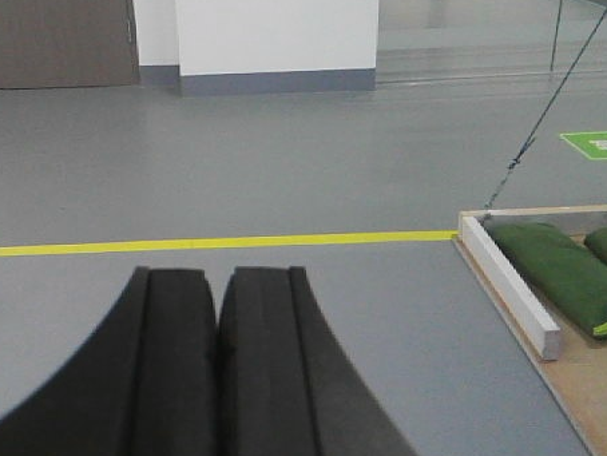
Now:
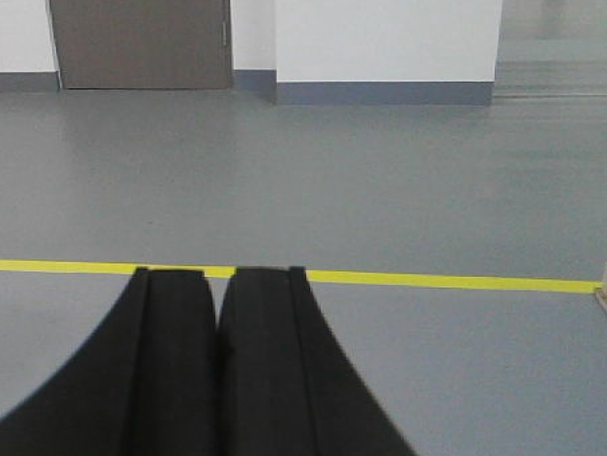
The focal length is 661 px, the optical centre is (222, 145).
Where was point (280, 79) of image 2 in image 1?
[183, 73]
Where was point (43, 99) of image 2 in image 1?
out of view
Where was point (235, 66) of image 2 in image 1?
[141, 62]
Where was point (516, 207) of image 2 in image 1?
[392, 175]
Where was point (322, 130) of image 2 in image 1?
[224, 118]
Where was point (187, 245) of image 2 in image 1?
[98, 225]
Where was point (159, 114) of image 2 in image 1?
[69, 110]
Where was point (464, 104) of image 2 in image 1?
[351, 90]
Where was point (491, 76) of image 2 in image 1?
[373, 64]
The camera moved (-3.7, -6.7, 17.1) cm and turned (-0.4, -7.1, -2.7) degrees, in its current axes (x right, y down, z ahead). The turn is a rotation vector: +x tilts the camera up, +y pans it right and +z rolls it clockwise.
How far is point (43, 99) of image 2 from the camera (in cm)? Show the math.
In image 1: out of view, so can't triangulate
Estimated depth ≈ 333.2 cm
